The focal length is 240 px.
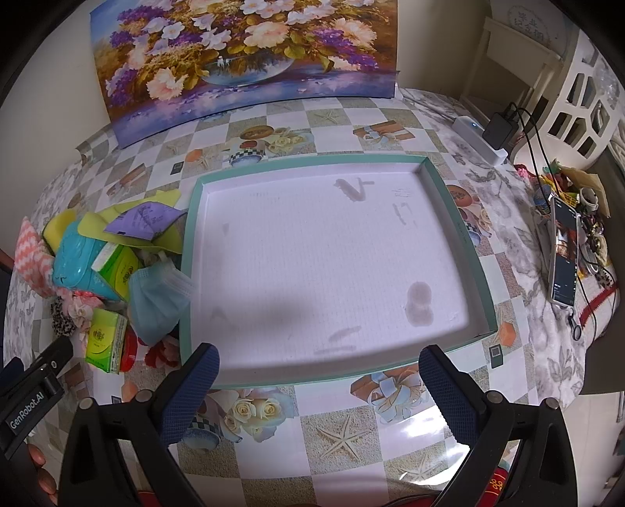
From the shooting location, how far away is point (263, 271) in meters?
0.232

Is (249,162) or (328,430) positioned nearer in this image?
(328,430)

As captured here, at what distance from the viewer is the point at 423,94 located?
1.300 feet

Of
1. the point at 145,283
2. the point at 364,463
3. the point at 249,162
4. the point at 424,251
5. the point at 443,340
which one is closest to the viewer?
the point at 364,463

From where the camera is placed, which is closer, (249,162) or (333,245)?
(333,245)

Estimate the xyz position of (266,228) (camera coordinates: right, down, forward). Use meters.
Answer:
(-0.054, -0.049, 0.250)

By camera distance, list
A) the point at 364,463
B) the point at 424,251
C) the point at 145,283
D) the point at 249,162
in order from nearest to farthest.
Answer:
the point at 364,463
the point at 145,283
the point at 424,251
the point at 249,162

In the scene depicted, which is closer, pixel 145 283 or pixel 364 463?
pixel 364 463

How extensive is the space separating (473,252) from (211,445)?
0.325 metres

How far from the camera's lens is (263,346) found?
0.676 ft

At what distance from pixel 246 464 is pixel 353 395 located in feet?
0.403

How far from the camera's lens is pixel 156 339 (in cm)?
17.1

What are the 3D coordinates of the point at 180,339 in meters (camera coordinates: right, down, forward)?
(-0.119, 0.057, 0.181)

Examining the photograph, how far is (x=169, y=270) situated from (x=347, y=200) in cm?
20.0

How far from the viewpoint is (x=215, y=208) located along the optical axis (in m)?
0.260

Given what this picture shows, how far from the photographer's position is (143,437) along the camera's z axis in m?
0.043

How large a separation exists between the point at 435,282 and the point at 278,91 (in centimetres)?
41.3

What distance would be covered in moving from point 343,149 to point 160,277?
280 millimetres

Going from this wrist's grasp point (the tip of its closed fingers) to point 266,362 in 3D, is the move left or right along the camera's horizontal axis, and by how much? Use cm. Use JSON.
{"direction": "left", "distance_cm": 4.6}

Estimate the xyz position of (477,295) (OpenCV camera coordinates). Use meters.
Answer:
(0.167, 0.021, 0.207)

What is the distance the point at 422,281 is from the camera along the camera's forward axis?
228 mm

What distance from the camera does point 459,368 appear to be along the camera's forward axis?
19.7 cm

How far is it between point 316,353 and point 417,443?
13.5 centimetres

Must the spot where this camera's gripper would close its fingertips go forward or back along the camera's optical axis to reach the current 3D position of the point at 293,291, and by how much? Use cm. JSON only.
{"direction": "forward", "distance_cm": 9.6}

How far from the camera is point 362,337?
209 millimetres

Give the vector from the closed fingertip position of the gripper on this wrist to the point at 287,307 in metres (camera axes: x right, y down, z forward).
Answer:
(-0.028, -0.006, 0.090)

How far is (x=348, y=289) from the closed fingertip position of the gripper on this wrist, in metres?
0.103
